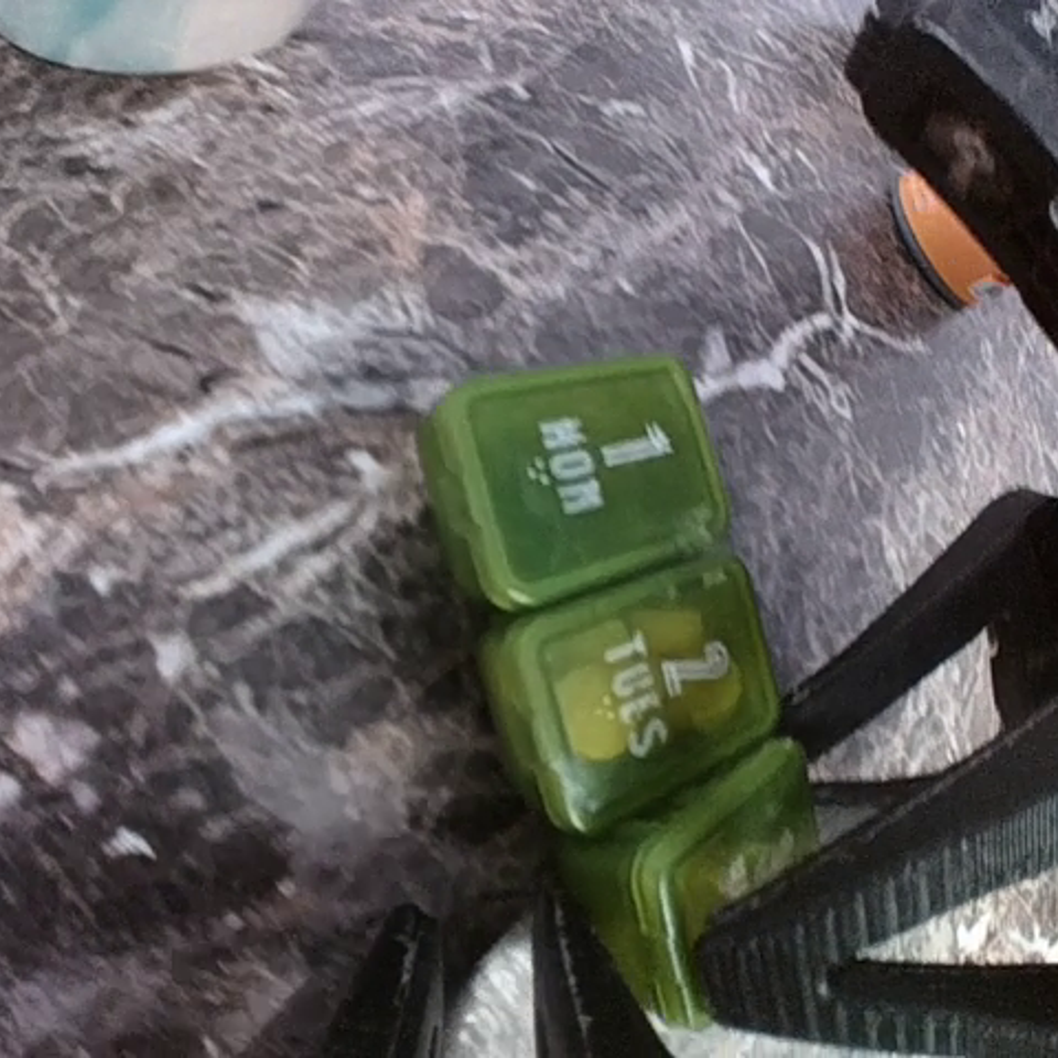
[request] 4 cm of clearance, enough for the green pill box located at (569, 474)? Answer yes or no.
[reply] yes
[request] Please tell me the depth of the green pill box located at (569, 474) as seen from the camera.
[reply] 9.6 cm
